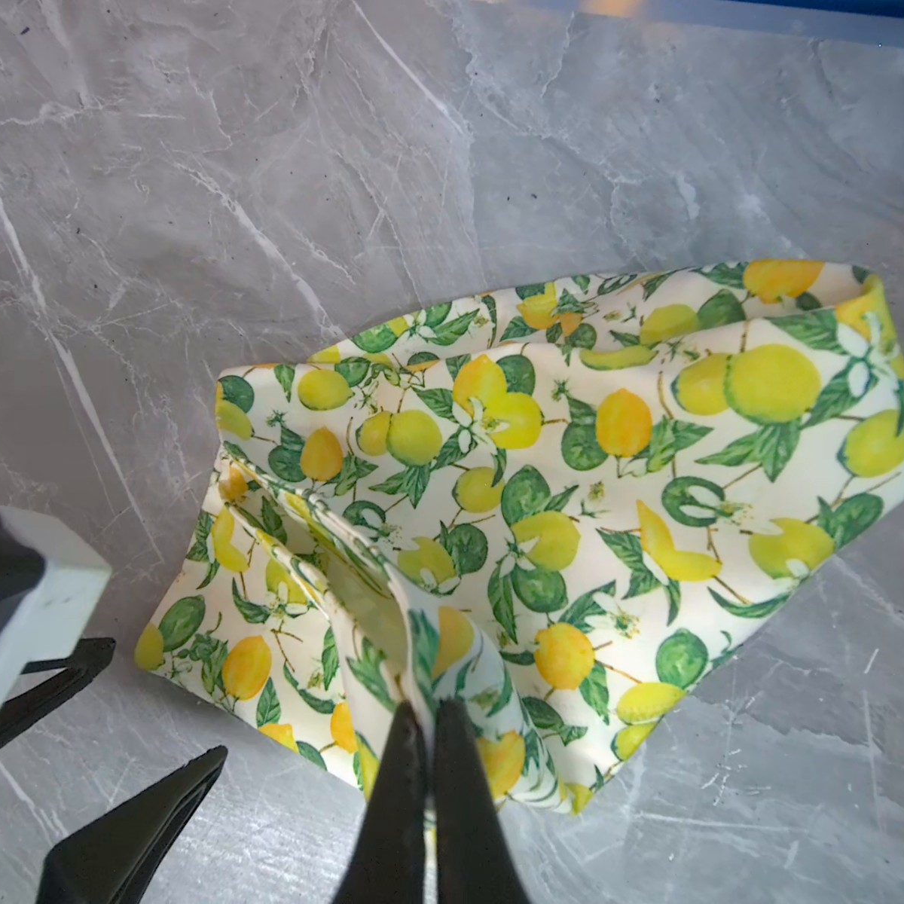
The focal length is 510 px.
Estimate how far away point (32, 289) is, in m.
0.283
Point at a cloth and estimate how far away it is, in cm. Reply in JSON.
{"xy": [520, 503], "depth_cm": 20.1}
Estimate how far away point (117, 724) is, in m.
0.241
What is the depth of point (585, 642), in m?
0.171
